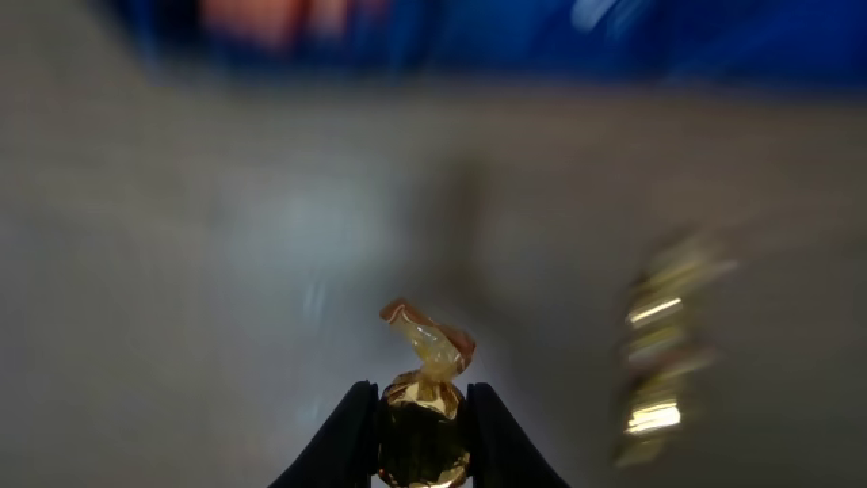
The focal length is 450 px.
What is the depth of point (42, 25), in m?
0.193
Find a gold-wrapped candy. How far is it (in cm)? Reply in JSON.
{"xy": [423, 415], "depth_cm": 8.3}
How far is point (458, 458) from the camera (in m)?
0.082
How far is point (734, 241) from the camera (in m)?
0.198
